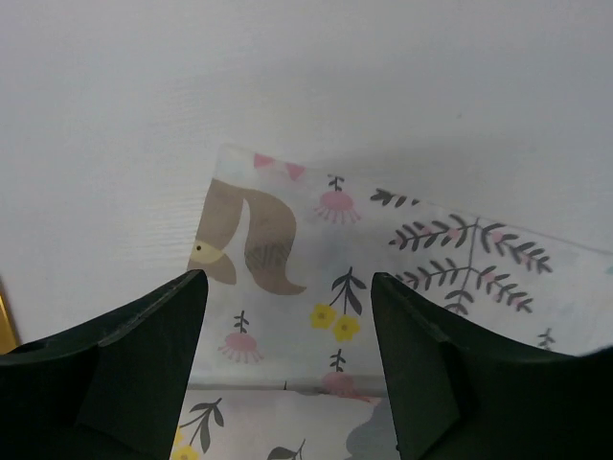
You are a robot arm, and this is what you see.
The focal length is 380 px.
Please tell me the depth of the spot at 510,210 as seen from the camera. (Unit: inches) About 7.7 inches.
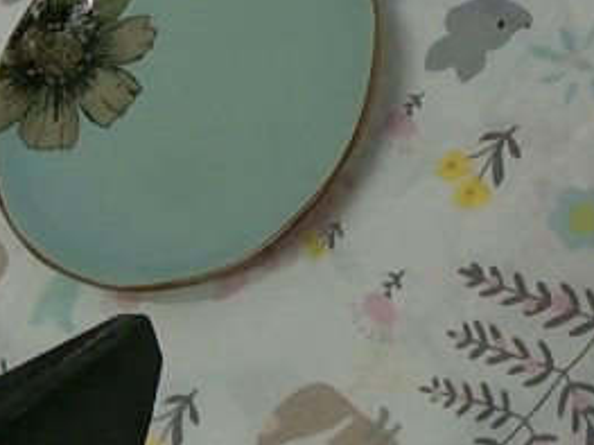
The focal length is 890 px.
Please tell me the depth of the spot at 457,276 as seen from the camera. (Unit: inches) About 13.7 inches.
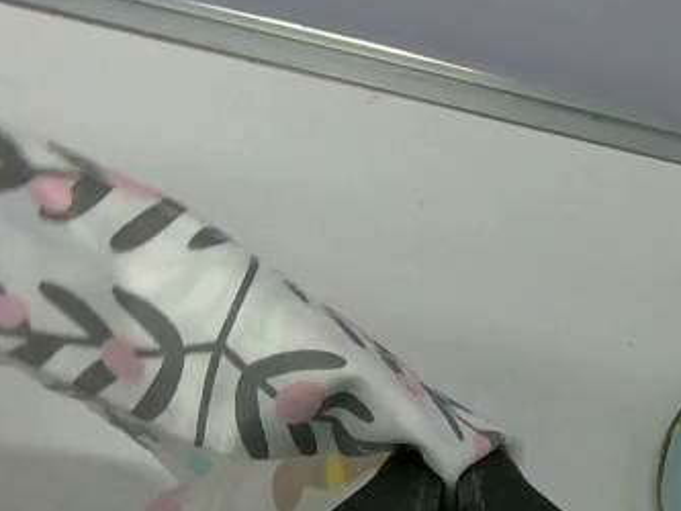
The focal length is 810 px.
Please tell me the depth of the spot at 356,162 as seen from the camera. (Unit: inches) About 23.6 inches.
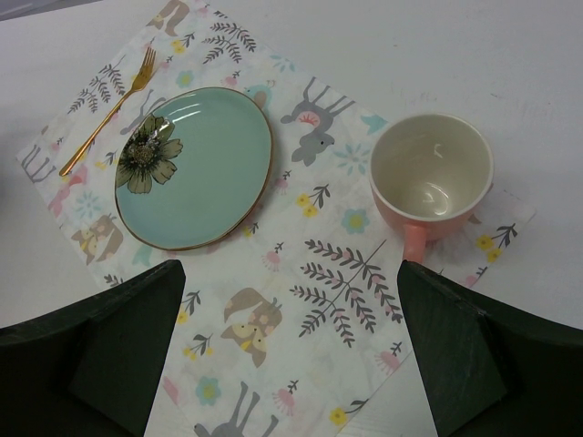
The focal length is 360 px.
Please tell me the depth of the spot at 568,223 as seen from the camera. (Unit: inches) About 11.6 inches.
